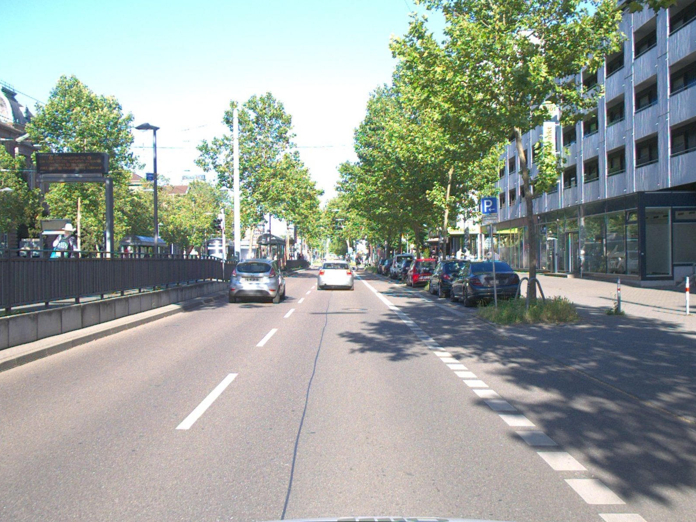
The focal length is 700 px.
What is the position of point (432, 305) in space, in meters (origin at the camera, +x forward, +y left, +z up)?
(23.08, -2.78, -1.40)

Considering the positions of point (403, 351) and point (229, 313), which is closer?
point (403, 351)

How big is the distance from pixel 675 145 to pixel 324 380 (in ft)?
108

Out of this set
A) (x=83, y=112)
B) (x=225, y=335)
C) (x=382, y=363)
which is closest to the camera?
(x=382, y=363)

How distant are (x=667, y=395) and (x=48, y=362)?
310 inches

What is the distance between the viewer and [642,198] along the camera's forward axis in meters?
32.0

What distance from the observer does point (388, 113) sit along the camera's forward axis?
40.5 m

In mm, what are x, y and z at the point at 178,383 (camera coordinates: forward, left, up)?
(8123, 1953, -1350)

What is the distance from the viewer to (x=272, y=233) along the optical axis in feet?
195

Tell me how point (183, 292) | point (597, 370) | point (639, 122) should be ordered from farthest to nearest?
1. point (639, 122)
2. point (183, 292)
3. point (597, 370)

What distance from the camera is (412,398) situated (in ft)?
24.5

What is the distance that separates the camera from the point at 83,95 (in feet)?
149

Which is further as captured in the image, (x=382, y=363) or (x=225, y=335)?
(x=225, y=335)

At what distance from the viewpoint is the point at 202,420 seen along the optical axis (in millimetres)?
6291

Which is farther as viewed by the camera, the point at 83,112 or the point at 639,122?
the point at 83,112

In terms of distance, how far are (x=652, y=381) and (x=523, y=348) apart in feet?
11.9

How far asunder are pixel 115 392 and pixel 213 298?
1687 centimetres

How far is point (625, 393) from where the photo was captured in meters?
8.06

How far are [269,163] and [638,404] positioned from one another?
139 ft

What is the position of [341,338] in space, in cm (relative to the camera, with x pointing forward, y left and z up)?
(1343, 13, -140)

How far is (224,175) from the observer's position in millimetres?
46234

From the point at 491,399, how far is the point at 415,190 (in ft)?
110

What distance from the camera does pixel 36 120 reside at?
44083mm
